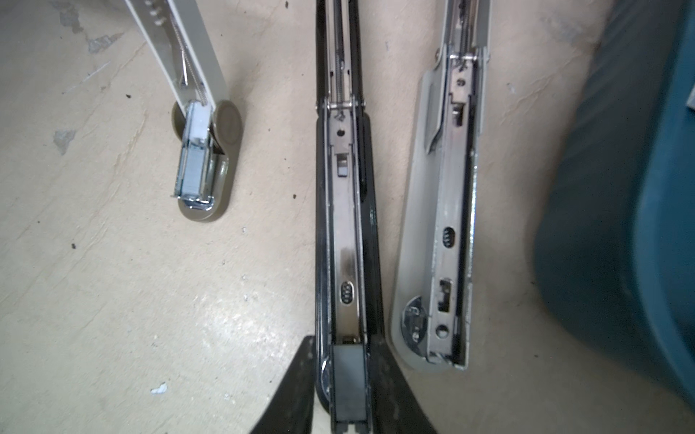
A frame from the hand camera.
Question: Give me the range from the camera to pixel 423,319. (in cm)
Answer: about 10.8 cm

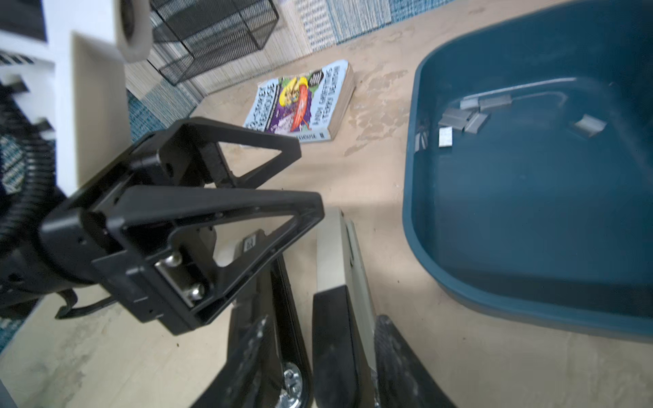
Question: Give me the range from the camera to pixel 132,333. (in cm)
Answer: about 28.3 cm

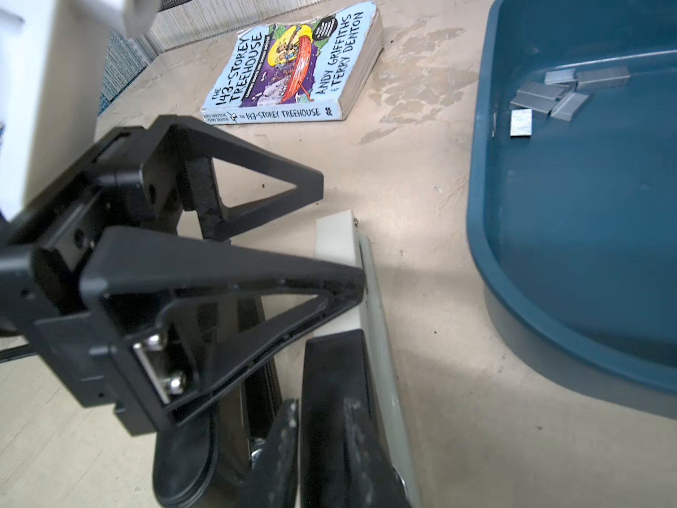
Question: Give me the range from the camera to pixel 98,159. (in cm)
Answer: about 10.8 cm

